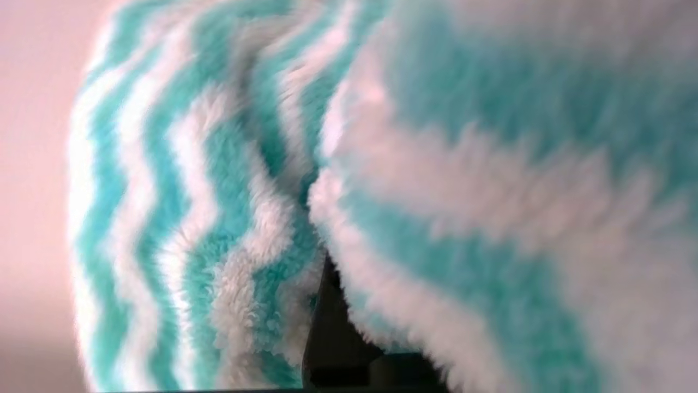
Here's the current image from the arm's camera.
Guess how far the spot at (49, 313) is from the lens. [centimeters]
15.9 cm
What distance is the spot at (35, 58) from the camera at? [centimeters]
14.8 cm
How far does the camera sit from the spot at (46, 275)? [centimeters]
16.0 cm
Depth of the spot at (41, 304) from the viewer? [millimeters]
160 mm
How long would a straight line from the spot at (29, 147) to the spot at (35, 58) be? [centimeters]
3.8 cm
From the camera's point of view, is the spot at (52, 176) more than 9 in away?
nope
